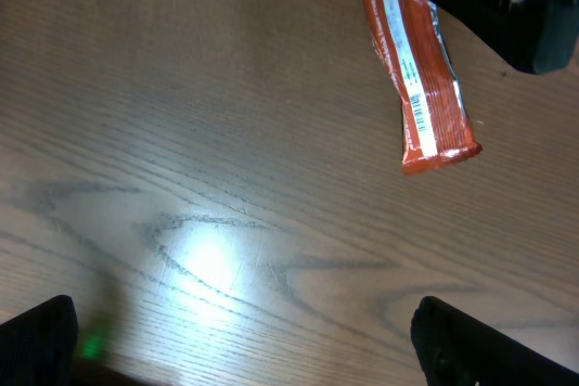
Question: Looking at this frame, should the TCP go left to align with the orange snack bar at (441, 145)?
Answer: nope

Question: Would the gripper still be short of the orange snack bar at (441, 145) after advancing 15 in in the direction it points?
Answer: nope

